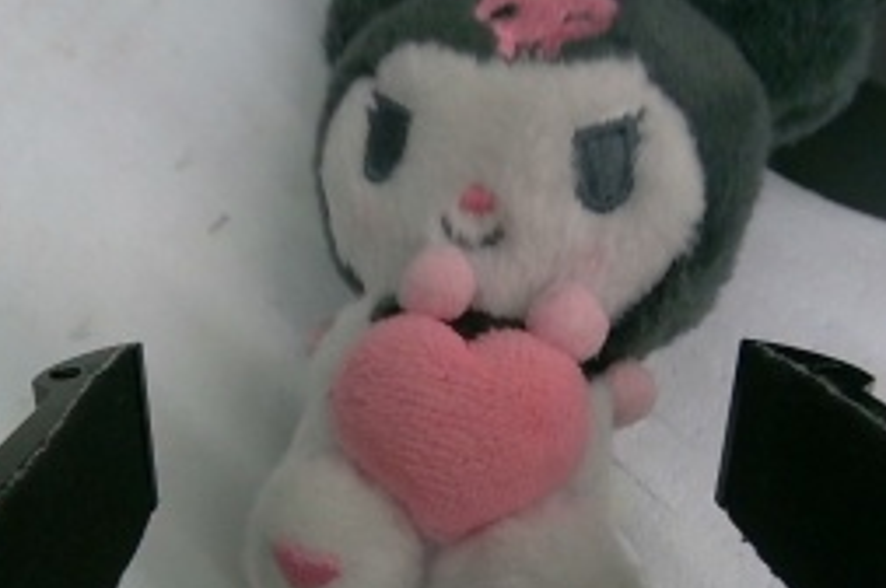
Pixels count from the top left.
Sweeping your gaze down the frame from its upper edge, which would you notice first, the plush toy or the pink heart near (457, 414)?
The plush toy
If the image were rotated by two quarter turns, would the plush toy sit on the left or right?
Left
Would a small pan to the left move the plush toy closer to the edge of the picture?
Yes
